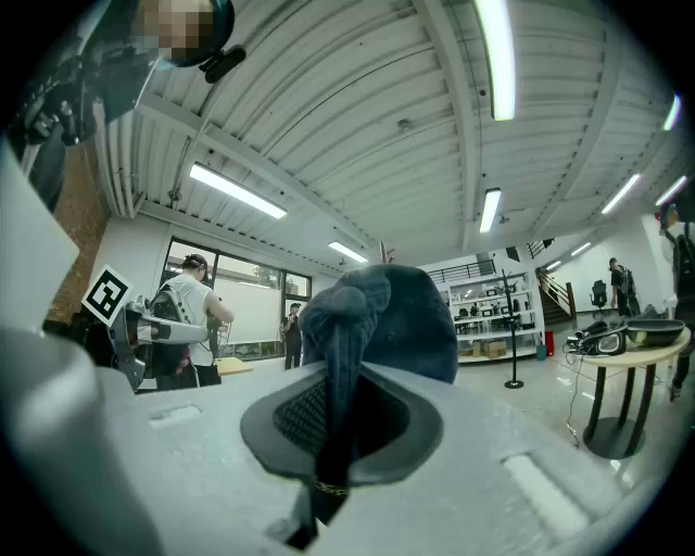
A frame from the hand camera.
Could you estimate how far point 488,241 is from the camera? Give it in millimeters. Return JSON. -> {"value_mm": 3075}
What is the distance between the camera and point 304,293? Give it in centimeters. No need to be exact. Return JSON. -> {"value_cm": 441}
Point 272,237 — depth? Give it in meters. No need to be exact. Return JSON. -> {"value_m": 3.01}
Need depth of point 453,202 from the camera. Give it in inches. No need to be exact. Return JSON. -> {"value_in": 86}
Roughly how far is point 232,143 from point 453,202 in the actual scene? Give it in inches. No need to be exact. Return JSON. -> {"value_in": 115}
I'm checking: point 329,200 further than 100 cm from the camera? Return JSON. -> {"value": true}
